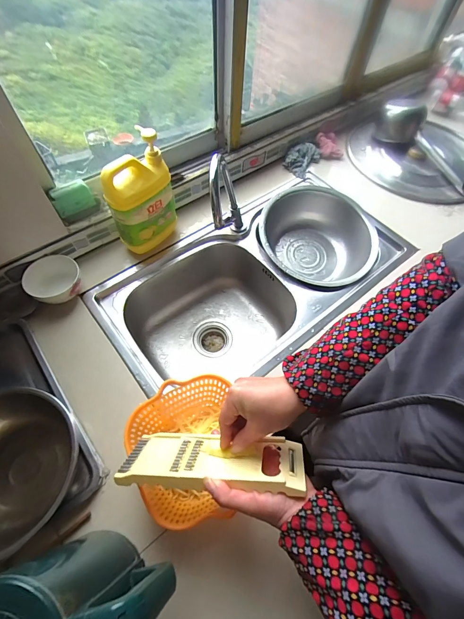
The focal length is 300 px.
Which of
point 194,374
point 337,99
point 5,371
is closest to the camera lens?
point 5,371

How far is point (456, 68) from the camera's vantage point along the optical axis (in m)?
1.391

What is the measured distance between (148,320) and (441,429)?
2.478ft

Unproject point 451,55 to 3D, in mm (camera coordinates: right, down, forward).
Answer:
(1034, -1200, 1430)

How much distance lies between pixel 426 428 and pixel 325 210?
0.776 meters

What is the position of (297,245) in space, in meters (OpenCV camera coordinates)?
(0.199, -0.192, 0.915)

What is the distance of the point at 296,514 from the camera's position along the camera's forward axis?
0.336 metres

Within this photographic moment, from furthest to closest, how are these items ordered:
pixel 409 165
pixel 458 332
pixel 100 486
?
pixel 409 165
pixel 100 486
pixel 458 332

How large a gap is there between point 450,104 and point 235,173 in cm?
107.1

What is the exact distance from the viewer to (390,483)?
0.260 m

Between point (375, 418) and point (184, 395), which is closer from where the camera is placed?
point (375, 418)

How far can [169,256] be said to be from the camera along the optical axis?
770mm

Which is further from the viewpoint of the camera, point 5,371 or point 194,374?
point 194,374

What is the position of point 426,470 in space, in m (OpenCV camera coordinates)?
(0.137, 0.113, 0.213)

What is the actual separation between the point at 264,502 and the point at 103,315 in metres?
0.490

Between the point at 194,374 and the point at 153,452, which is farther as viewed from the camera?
the point at 194,374

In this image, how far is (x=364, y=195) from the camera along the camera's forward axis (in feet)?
3.113

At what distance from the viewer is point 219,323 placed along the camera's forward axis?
0.882 meters

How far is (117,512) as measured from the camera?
1.584 feet

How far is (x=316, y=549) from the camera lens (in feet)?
1.013

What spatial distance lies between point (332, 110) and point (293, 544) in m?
1.271

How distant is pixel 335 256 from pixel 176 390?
0.645 m

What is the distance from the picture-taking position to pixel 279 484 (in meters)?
0.355
